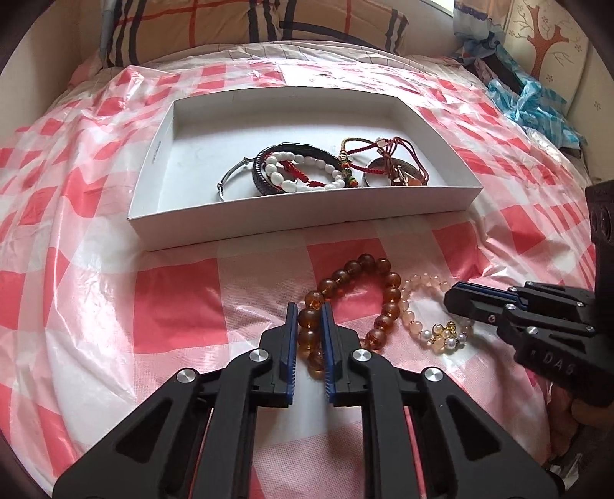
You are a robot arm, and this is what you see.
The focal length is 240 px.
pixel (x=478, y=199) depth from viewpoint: 197 mm
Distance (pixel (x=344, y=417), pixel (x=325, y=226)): 121 mm
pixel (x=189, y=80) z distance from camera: 374 mm
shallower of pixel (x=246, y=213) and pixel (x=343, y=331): pixel (x=343, y=331)
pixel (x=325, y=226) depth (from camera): 164 mm
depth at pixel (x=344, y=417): 89 mm
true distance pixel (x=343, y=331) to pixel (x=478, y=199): 214 mm
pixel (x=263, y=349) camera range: 84 mm
